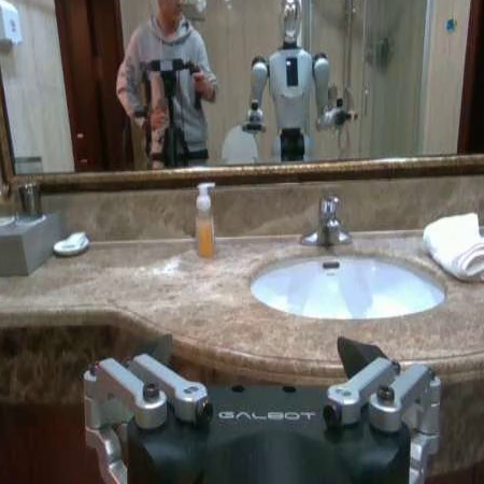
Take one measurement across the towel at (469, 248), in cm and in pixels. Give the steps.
True span ≈ 14.3 cm
Edge pixels: (468, 281), (471, 213)
Span in pixels = √((471 − 468)² + (281 − 213)²) = 68 px
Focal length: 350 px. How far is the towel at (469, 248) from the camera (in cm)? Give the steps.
Distance from the camera = focal length × true span ÷ span in pixels = 350 × 14.3 ÷ 68 = 73.6 cm
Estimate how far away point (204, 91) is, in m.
1.740
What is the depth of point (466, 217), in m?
0.756
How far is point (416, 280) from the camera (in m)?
0.716
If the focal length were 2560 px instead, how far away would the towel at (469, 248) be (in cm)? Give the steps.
Distance from the camera = focal length × true span ÷ span in pixels = 2560 × 14.3 ÷ 68 = 538.4 cm
